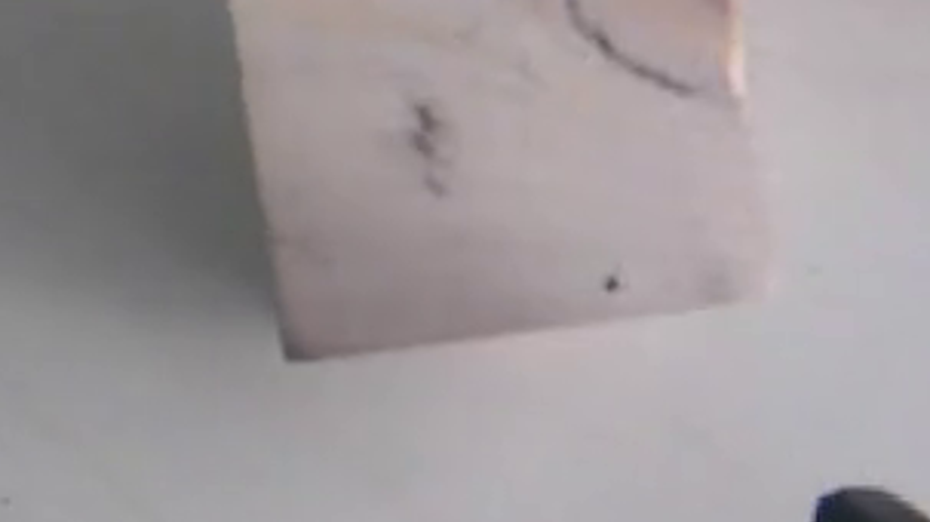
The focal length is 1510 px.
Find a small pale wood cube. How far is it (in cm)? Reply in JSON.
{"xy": [495, 47], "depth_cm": 12.1}
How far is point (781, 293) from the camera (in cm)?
15.6
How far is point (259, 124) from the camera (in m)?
0.122
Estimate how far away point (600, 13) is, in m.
0.120
